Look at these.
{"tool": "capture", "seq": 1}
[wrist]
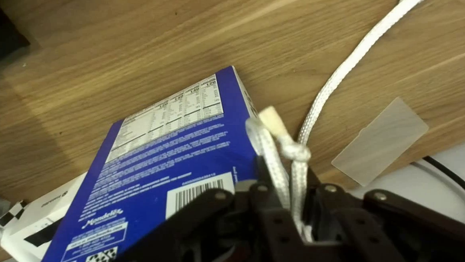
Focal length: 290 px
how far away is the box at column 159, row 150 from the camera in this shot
9.0 in.
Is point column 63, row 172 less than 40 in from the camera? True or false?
True.
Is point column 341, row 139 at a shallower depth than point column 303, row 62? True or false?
False.
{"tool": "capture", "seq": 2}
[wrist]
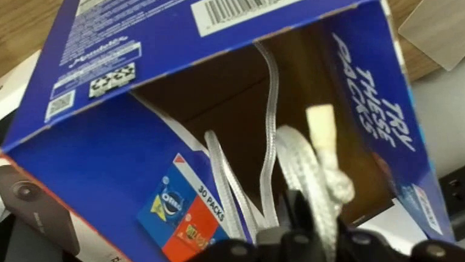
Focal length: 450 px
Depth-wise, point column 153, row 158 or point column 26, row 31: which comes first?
Point column 153, row 158.
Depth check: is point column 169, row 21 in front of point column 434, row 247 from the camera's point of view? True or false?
False.
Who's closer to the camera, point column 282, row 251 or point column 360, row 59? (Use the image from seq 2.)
Point column 282, row 251.
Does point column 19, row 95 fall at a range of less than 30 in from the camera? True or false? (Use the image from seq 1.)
True.
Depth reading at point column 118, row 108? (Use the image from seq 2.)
9.3 in.
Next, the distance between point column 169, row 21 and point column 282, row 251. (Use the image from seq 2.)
5.1 in.
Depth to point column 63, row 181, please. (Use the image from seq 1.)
15.1 in.
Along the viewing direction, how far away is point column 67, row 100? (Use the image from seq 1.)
13.2 in.
